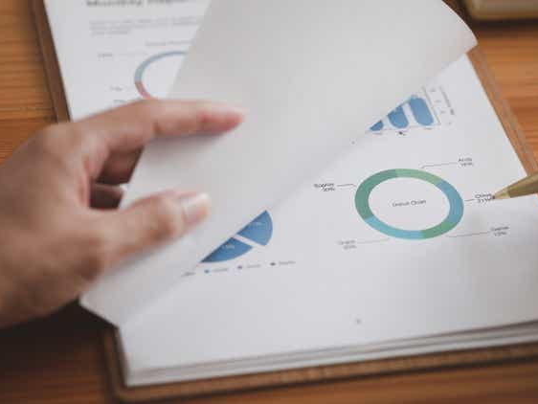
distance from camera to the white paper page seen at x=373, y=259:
45.8cm
